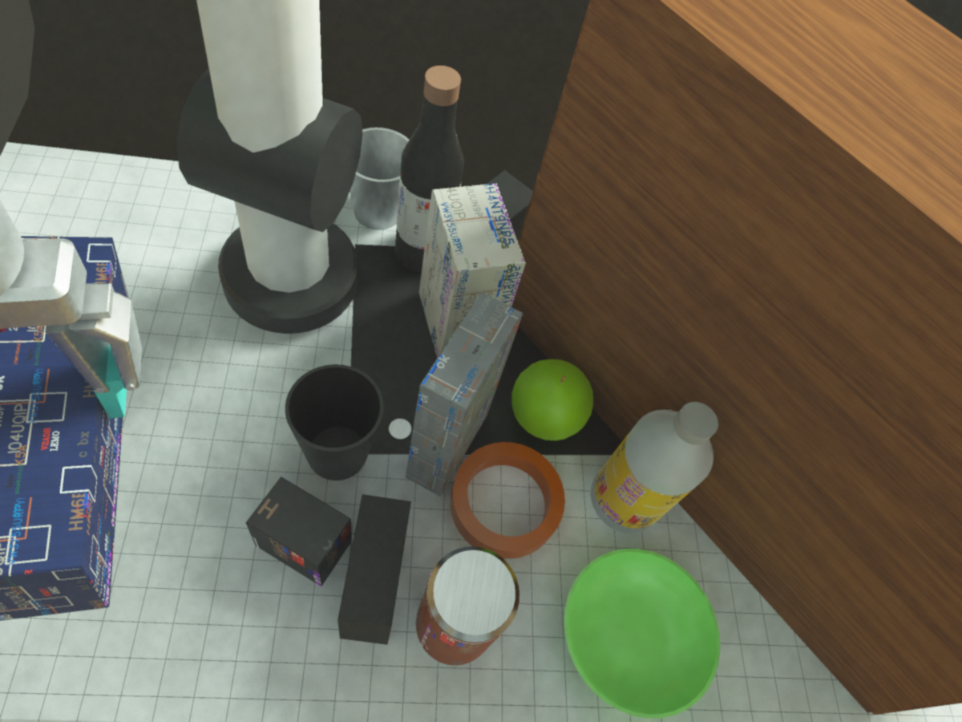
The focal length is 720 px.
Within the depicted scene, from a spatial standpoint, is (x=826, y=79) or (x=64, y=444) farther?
(x=826, y=79)

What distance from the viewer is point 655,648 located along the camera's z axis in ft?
2.04

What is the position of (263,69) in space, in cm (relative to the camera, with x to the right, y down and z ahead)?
(-14.9, -19.9, 49.2)

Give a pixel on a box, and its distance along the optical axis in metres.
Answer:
(373, 569), 0.544 metres

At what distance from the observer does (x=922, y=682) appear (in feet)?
1.80

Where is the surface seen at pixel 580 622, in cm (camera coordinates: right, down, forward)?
(8.5, 22.3, 61.6)

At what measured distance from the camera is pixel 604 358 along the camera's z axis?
0.67 m

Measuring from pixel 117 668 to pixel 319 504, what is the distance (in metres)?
0.20

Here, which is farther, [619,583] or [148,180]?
[148,180]

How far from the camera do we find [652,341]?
60.4cm

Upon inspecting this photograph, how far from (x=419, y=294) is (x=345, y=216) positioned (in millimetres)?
133

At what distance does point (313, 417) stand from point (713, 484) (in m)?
0.36

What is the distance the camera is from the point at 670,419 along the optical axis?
0.57 metres

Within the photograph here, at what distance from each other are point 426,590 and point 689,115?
36.5 centimetres

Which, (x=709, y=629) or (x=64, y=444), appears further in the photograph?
(x=709, y=629)

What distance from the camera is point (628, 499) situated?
617 mm

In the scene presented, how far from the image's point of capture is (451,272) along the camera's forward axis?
0.62 metres

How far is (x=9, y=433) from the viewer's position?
0.38m
